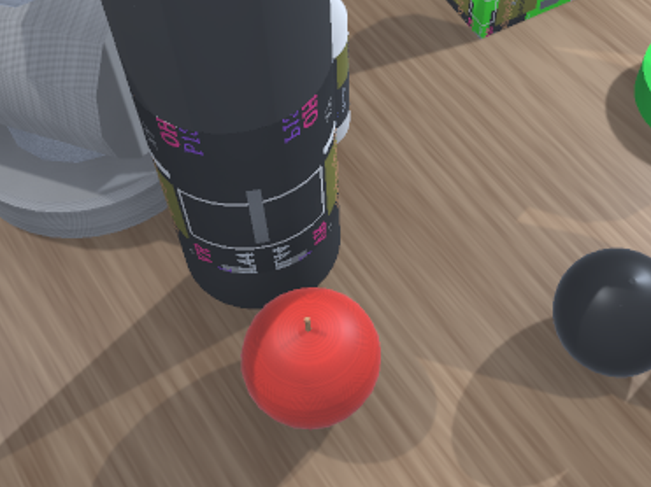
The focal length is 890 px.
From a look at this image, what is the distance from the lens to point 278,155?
38.0cm

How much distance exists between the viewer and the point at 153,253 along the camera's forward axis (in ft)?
1.68

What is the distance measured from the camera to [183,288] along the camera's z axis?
50.1cm

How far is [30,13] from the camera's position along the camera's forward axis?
417 millimetres

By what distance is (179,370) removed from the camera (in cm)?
47.7

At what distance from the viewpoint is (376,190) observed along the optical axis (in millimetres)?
529

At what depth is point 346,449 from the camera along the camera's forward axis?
45.1 cm

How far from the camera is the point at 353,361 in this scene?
41.6 centimetres
